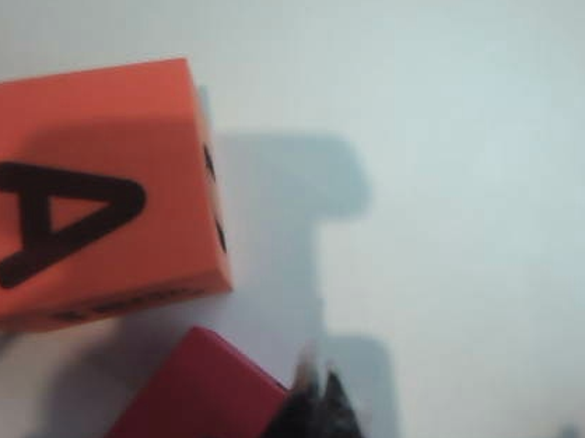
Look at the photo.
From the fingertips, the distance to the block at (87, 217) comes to 6.6 cm.
